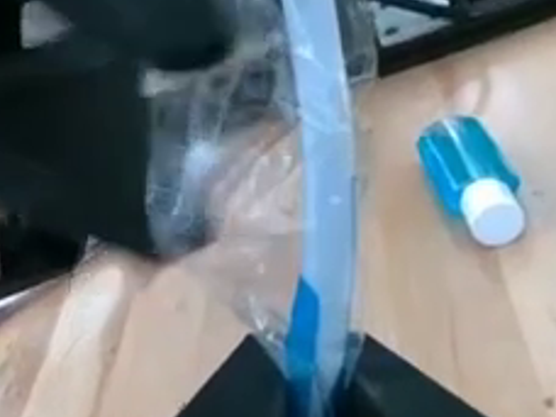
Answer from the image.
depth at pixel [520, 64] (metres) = 0.479
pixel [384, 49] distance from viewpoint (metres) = 0.528
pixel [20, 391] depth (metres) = 0.394
